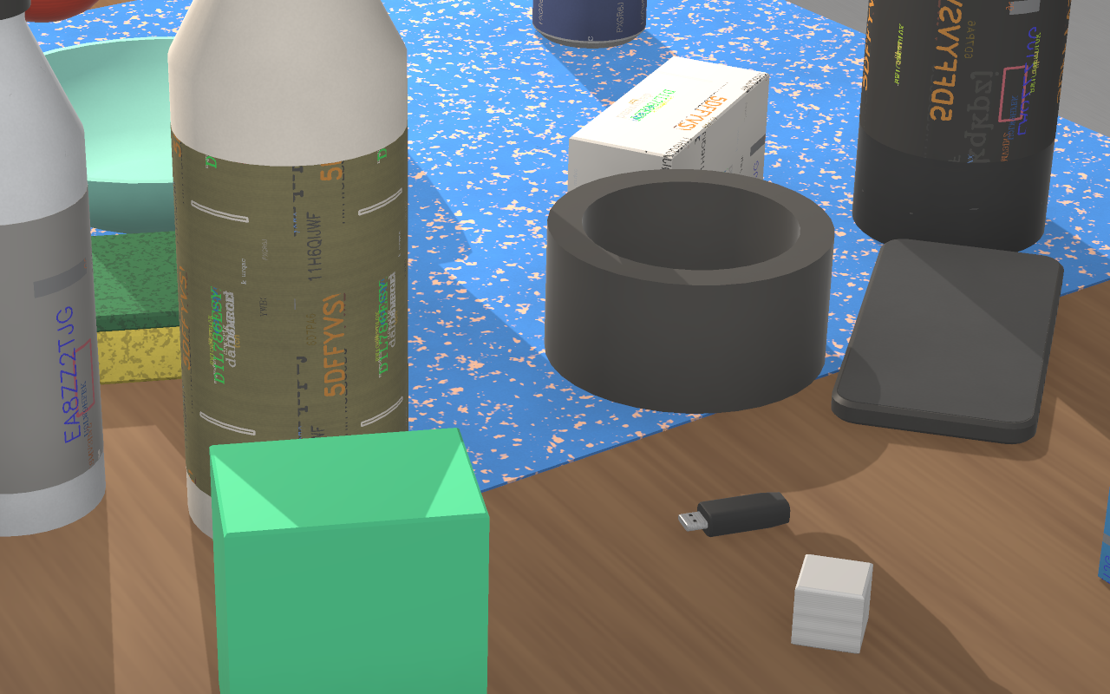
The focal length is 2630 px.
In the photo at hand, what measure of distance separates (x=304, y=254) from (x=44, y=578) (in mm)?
130

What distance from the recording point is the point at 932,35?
0.973m

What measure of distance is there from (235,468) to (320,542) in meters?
0.039

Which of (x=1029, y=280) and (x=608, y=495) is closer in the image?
(x=608, y=495)

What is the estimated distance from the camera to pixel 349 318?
0.771 m

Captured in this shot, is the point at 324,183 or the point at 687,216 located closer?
the point at 324,183

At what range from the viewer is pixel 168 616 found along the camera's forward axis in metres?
0.771

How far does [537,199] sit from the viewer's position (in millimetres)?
1051

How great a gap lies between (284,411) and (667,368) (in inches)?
6.24

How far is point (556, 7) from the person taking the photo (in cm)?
120.2

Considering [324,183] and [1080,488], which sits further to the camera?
[1080,488]

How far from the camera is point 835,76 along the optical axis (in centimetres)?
118.4

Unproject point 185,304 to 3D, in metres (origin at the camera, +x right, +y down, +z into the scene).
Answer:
(-0.110, -0.013, 0.783)

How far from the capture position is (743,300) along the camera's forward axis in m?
0.874

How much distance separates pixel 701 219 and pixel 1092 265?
16.3cm

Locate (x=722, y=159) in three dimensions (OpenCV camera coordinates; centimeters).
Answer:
(6.5, -7.3, 101.6)

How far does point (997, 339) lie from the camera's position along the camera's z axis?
0.928 meters
